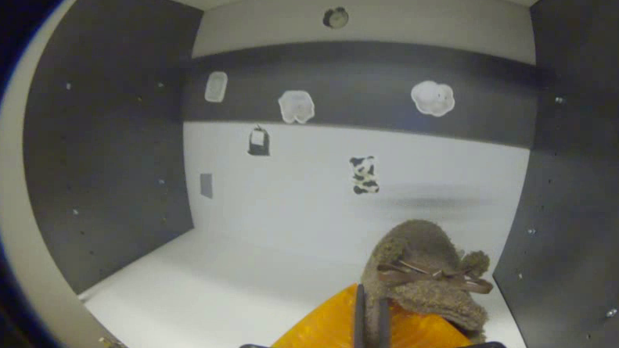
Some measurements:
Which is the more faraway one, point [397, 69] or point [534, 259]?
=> Point [397, 69] sits farther back.
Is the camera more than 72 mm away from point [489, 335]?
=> Yep
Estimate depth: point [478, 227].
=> It's roughly 250 mm from the lens.
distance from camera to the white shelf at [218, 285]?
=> Its depth is about 275 mm.
